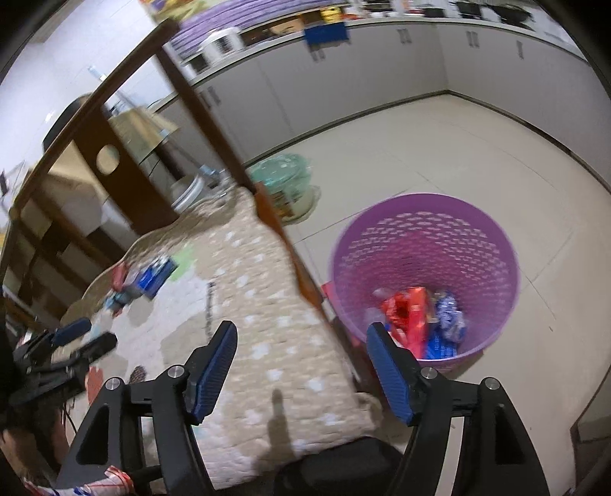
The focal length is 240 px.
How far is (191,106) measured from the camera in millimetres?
260

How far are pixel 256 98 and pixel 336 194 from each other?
2.855 feet

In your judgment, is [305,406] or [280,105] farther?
[280,105]

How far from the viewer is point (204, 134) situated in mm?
299

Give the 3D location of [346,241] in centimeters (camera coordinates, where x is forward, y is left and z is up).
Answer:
(27.0, -5.3, 2.6)

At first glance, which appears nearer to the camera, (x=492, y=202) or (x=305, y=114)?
(x=492, y=202)

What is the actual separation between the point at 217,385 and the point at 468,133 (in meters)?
1.577

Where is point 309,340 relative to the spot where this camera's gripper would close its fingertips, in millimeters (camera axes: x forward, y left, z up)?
(54, -6, -26)

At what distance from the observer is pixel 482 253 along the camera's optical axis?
23.4 centimetres

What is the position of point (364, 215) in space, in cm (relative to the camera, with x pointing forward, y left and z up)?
(27.6, -7.7, 5.8)

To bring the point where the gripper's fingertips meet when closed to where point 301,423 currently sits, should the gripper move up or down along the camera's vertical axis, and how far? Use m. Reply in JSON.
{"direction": "down", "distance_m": 0.087}

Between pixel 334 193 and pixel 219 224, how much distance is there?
0.739 m

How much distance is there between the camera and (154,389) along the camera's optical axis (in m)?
0.060

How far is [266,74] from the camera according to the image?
1084mm

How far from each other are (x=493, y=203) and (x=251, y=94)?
1425mm

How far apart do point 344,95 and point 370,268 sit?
1540 millimetres

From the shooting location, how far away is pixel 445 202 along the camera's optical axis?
0.252 meters

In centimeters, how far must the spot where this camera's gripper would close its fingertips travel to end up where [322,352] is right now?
5.8

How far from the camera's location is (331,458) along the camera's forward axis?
140 mm

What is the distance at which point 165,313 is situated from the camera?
0.288 m

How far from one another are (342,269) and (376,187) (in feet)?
2.603

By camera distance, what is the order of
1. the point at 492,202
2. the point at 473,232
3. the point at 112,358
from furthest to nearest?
the point at 492,202, the point at 112,358, the point at 473,232

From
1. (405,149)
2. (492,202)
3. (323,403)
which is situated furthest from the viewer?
(405,149)

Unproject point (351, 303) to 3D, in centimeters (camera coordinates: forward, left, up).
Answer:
(29.6, -6.5, -5.2)

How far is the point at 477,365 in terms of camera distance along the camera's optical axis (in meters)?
0.422

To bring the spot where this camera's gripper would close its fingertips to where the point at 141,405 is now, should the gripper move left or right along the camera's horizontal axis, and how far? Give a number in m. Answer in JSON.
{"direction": "left", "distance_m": 0.058}

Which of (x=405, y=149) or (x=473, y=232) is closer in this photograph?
(x=473, y=232)
